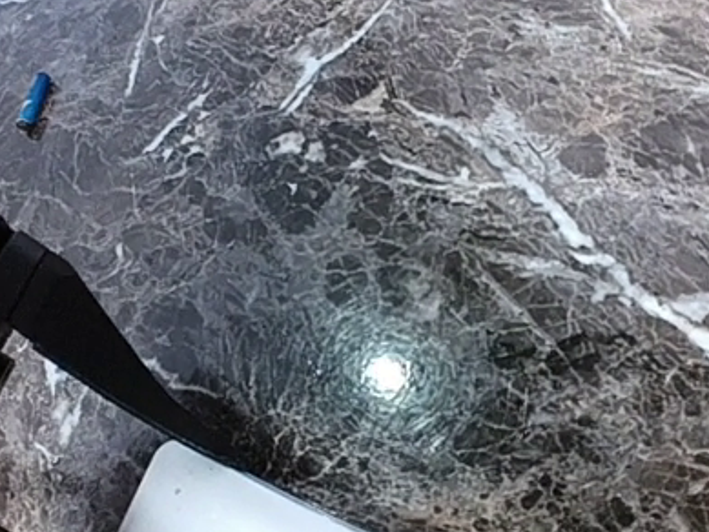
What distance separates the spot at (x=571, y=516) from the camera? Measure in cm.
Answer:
14 centimeters
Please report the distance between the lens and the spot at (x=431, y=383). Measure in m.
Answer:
0.17 meters
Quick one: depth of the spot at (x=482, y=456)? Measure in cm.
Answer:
15 centimeters
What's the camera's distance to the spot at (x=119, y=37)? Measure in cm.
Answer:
35 centimeters
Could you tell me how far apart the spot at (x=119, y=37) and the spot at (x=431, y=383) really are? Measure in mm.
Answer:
296 millimeters
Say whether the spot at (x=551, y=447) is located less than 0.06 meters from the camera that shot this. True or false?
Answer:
False
